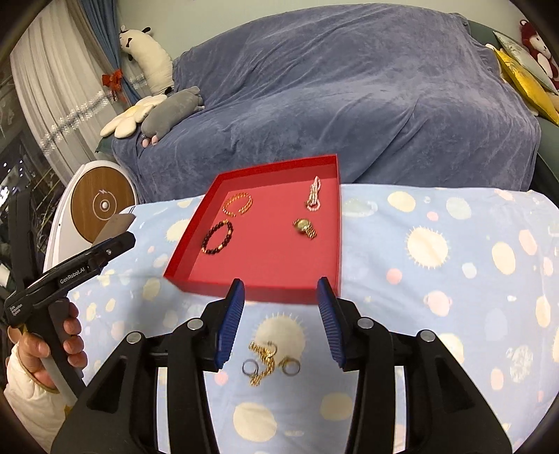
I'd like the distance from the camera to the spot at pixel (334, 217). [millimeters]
319 mm.
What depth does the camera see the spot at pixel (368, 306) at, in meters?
0.220 m.
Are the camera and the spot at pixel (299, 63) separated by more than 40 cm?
Yes.
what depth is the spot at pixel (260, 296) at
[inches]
9.6 in.
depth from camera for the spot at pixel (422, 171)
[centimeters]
62.6 cm.
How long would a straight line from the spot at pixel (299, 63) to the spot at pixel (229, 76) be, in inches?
18.7 in.
